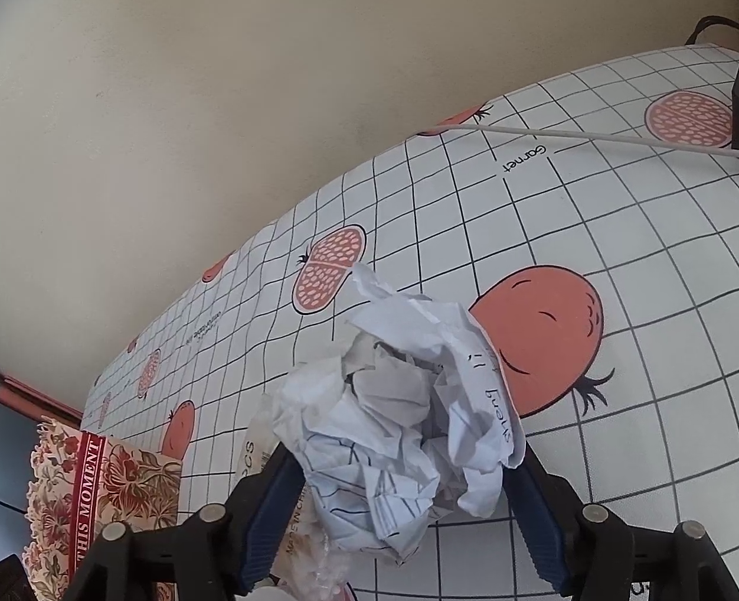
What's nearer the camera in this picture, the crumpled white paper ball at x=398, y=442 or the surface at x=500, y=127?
crumpled white paper ball at x=398, y=442
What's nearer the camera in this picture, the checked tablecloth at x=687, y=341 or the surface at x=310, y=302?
checked tablecloth at x=687, y=341
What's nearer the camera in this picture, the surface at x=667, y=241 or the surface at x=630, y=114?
surface at x=667, y=241
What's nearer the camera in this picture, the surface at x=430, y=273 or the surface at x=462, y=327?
surface at x=462, y=327
